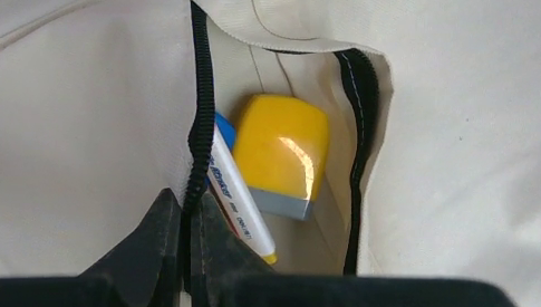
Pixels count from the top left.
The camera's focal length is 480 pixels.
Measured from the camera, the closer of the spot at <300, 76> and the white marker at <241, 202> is the white marker at <241, 202>.
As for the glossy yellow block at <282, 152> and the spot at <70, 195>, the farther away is the glossy yellow block at <282, 152>.
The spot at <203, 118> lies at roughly 6 in from the camera.
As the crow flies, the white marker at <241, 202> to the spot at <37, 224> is 3 in.
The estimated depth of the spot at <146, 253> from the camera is 4 in.
